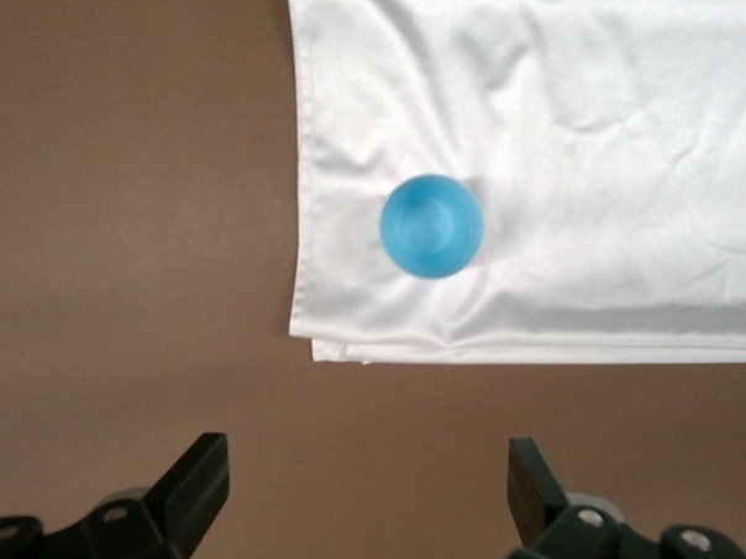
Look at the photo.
Determine whether the gripper is lined up with the blue cup to a tolerance of 4 cm.
1. No 2. Yes

1. No

Teleop check — nudging the hand 25 cm forward, would it still be short of the blue cup?
1. No 2. Yes

1. No

